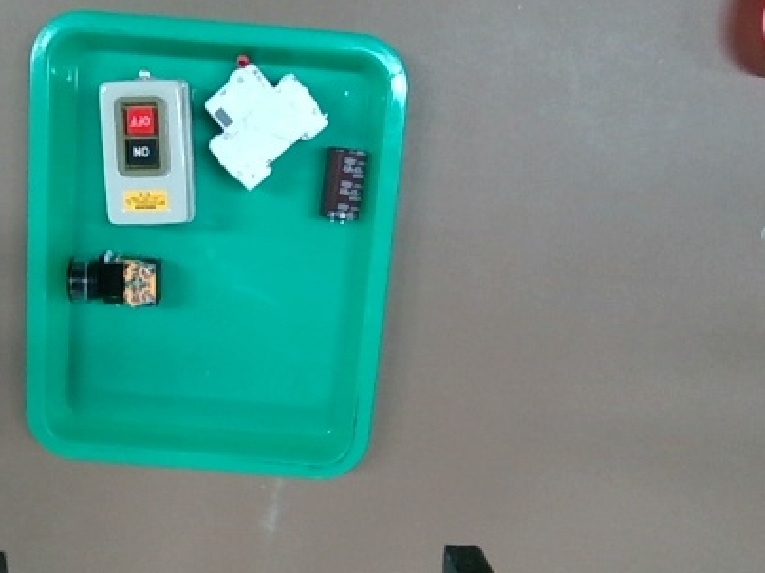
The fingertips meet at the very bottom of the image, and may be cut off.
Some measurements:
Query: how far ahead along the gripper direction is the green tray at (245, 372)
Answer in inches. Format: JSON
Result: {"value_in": 16.4}
